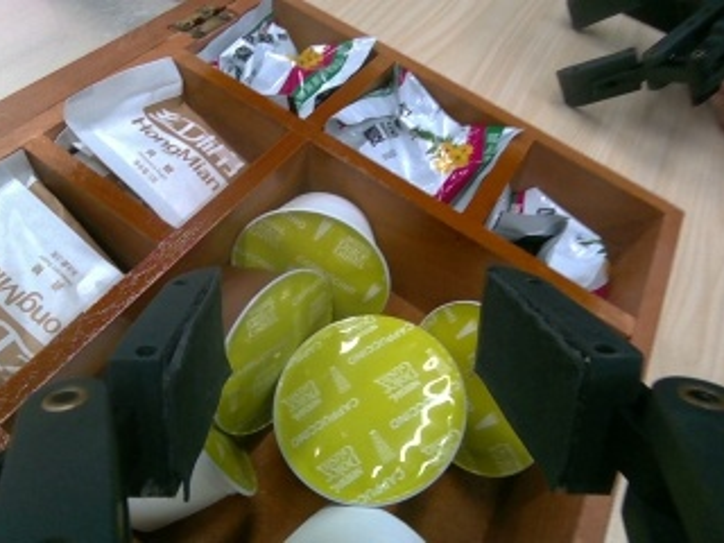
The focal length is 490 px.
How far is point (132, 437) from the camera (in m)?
0.069
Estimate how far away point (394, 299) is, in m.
0.195
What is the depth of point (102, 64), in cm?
17.5
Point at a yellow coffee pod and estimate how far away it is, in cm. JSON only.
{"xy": [369, 392], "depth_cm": 13.6}
